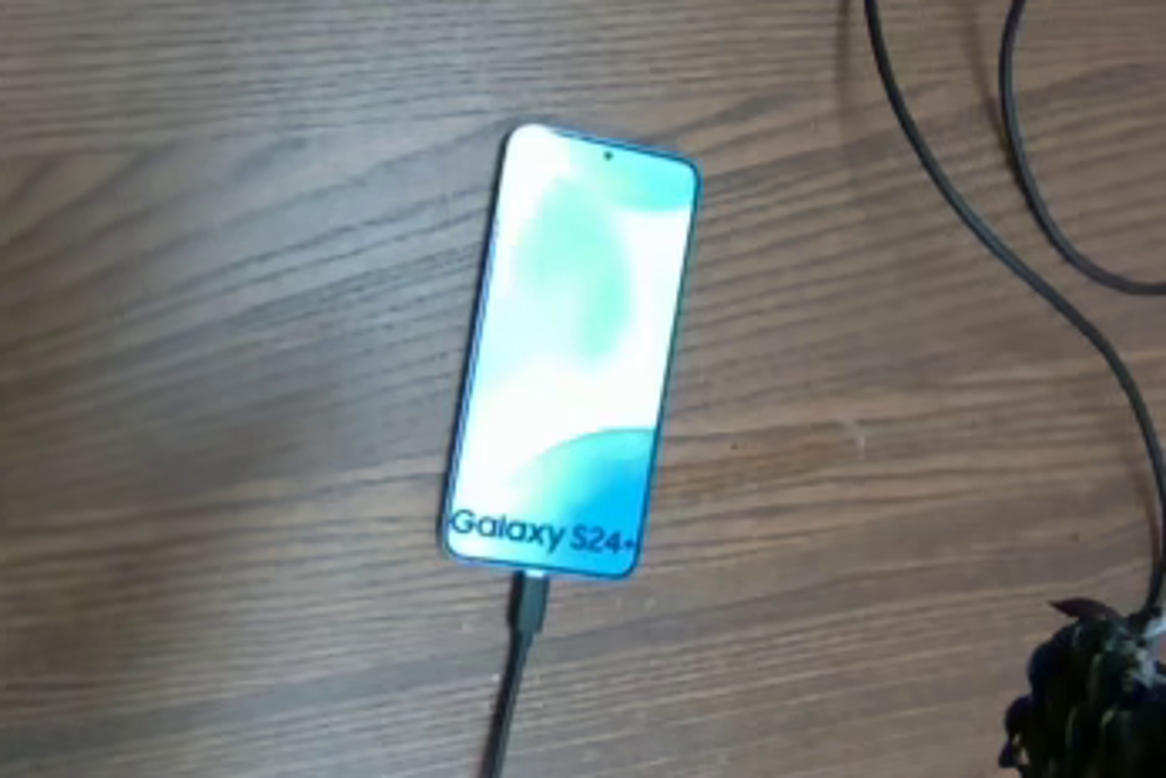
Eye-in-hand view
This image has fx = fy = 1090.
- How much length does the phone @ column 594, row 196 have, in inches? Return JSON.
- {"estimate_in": 6.2}
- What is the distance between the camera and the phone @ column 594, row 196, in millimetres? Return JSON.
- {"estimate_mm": 398}
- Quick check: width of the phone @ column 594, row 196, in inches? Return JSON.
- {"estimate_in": 2.9}
